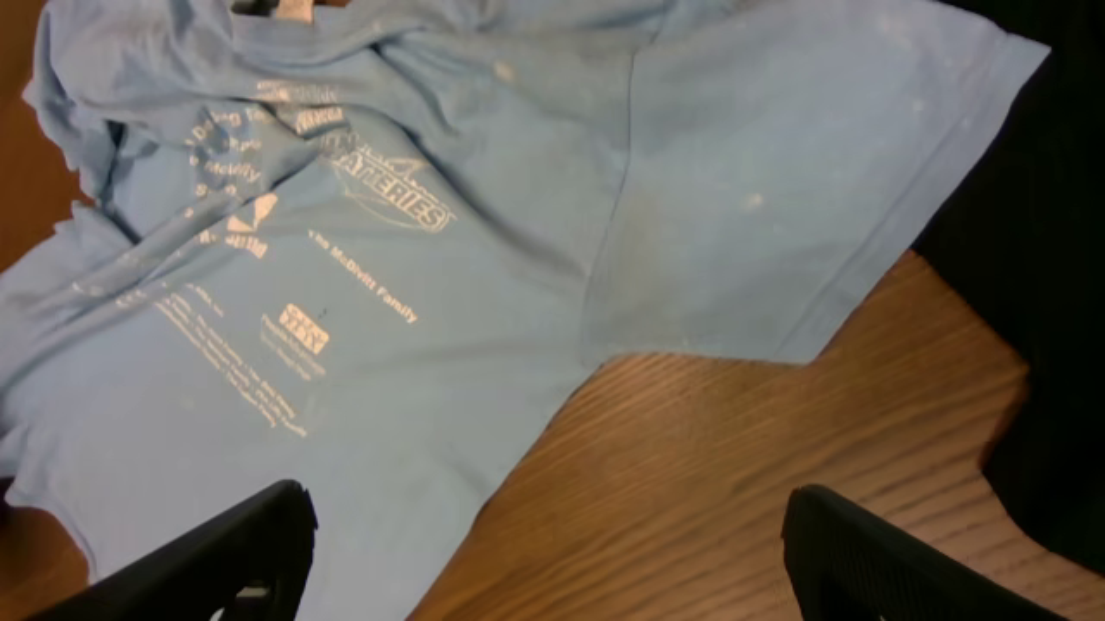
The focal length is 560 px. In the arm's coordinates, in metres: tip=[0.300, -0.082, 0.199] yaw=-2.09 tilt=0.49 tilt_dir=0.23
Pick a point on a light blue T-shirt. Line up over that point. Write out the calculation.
Light blue T-shirt: at (451, 197)
Where the gripper would land: (684, 347)
Offset right in the picture ≈ -0.138 m
Offset up in the picture ≈ 0.081 m
Picture right, in the arm's axes = (cos(yaw), sin(yaw)) = (cos(-2.09), sin(-2.09)) = (-0.496, -0.868)
Picture up, in the arm's axes = (-sin(yaw), cos(yaw)) = (0.868, -0.496)
Move = offset right · picture right + offset up · picture up = -0.138 · (-0.496, -0.868) + 0.081 · (0.868, -0.496) = (0.139, 0.080) m
New position = tip + move = (0.300, -0.082) + (0.139, 0.080) = (0.439, -0.002) m
Distance to move = √(0.139² + 0.080²) = 0.160 m
Already lined up (within 0.02 m)? 0.160 ≥ 0.02, so no
